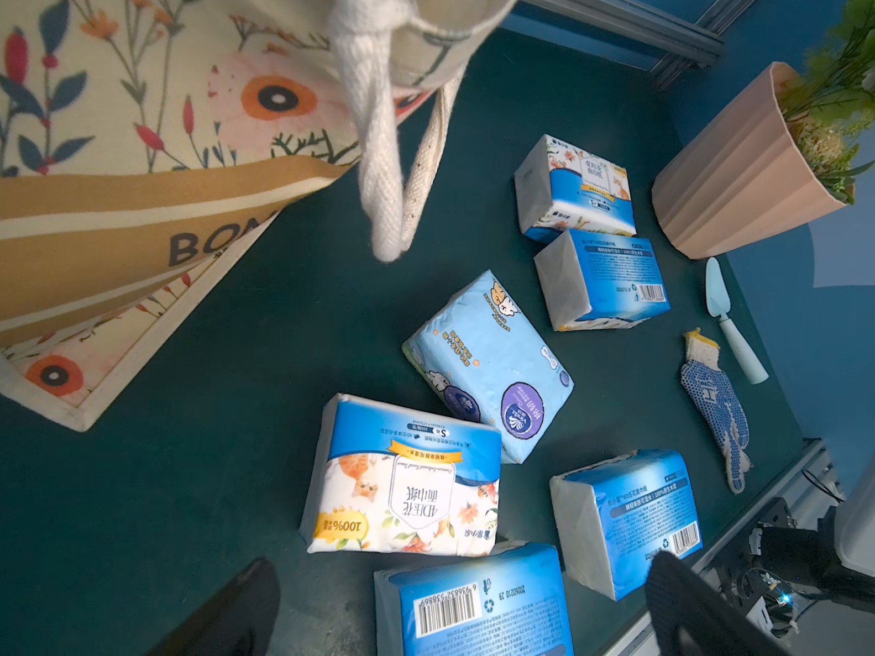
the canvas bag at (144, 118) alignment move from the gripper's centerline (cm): left 10.6 / up 9.5
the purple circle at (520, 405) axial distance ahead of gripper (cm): 19.4
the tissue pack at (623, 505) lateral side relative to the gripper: right
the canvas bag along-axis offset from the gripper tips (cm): 8.0
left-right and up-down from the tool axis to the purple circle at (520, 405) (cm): right 4.9 / down 9.8
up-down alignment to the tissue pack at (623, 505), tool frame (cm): down 17.7
